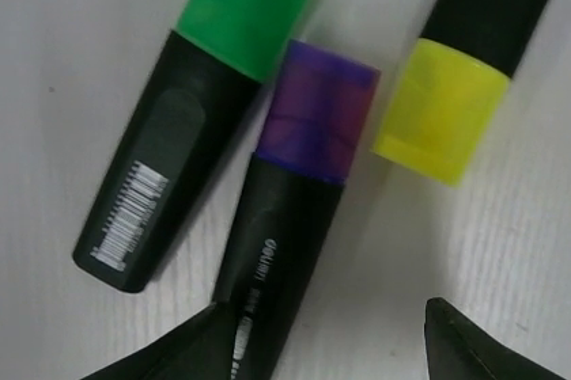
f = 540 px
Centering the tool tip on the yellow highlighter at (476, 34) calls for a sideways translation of 3.8 cm right.
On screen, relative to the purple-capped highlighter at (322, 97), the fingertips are lower.
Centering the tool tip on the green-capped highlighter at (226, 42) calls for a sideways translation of 2.5 cm left.
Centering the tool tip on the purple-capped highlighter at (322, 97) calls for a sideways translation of 0.1 cm left.
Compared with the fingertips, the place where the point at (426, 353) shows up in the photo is lower.
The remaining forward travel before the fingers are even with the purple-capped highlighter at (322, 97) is 3.7 cm.
